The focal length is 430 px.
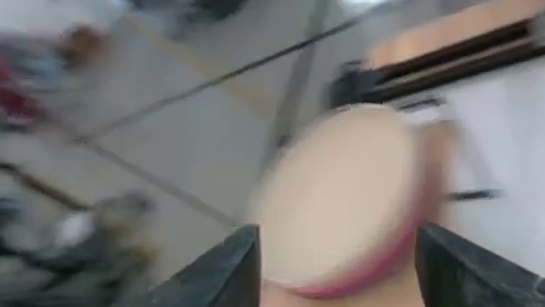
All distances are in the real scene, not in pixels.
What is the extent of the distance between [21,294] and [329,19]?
2.279 meters

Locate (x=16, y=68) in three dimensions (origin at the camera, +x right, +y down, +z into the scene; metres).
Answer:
(-2.532, -0.836, 4.461)

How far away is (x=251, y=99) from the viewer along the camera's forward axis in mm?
2823

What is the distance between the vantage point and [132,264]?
2492 mm

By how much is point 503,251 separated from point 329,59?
2159mm

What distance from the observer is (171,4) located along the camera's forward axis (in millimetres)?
4200

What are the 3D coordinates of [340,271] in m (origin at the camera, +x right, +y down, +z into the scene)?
(0.055, 0.095, 0.340)

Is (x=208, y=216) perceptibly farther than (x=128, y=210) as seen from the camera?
No

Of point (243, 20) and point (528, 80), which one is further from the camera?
point (243, 20)

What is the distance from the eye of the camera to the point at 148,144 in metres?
3.411

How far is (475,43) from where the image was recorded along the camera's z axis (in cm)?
66.0

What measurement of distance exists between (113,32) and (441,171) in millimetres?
4963

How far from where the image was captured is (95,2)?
466.9 cm

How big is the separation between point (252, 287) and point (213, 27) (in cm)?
408.2

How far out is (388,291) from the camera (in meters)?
0.360

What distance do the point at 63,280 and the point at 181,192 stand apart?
103.4cm

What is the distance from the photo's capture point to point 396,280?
361 mm

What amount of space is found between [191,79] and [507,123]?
3.220 meters

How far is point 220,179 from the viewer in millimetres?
2508

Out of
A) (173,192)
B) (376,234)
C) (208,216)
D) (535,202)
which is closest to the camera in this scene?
(376,234)

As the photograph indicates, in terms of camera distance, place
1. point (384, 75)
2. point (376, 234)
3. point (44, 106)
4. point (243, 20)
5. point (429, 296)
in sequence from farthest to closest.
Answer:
point (44, 106)
point (243, 20)
point (384, 75)
point (376, 234)
point (429, 296)

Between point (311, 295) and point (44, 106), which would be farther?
point (44, 106)

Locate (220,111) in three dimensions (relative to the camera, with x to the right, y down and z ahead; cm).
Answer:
(-34.9, -28.4, 299.2)
